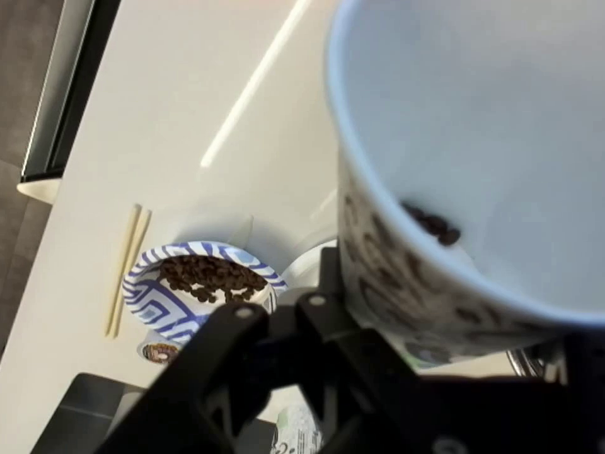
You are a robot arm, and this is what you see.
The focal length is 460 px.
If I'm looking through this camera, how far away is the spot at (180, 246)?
14.8 inches from the camera.
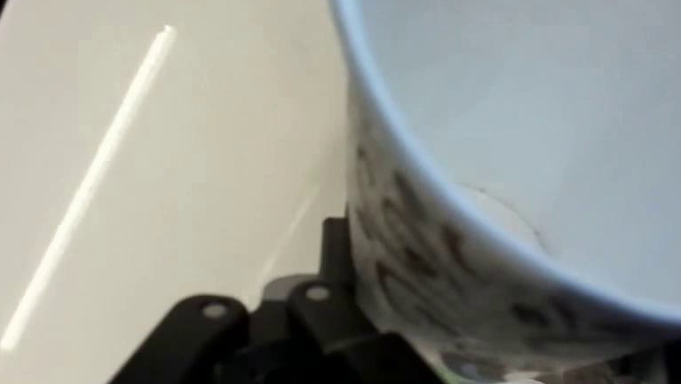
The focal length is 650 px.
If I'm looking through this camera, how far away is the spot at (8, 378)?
11.5 inches from the camera.
